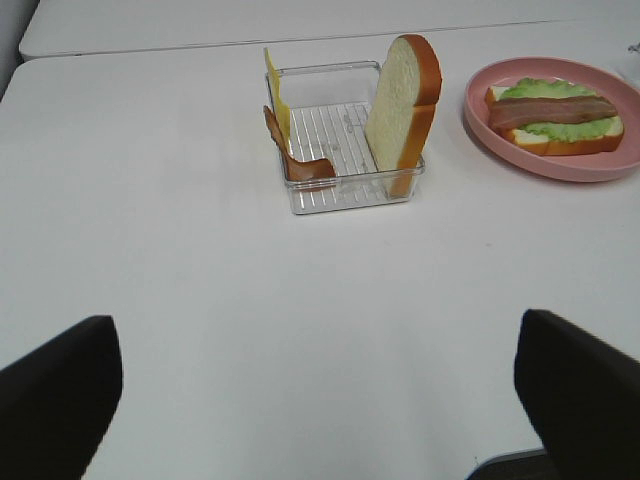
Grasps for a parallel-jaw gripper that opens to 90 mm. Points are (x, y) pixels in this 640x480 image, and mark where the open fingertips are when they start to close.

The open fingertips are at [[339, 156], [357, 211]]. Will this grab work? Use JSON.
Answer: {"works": true}

